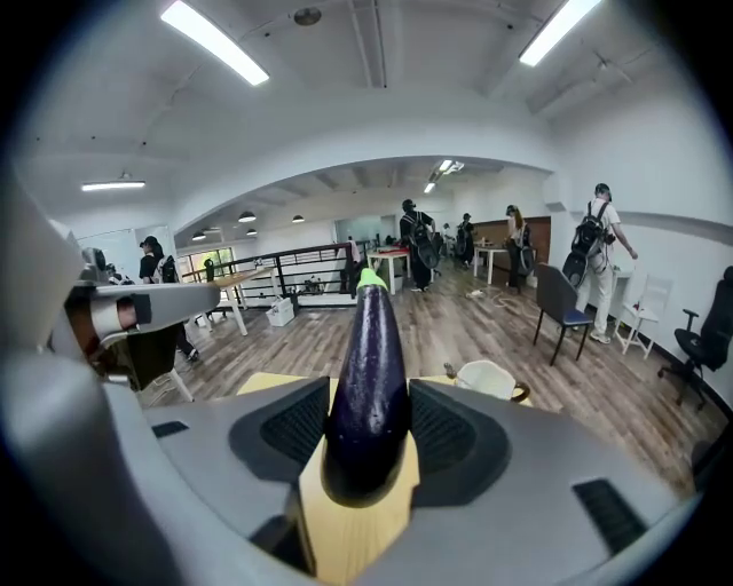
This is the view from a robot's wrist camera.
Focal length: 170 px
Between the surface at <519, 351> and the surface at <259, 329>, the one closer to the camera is the surface at <519, 351>.
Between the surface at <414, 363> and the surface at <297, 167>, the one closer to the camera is the surface at <414, 363>.
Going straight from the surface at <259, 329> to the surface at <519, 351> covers 3.17 metres.
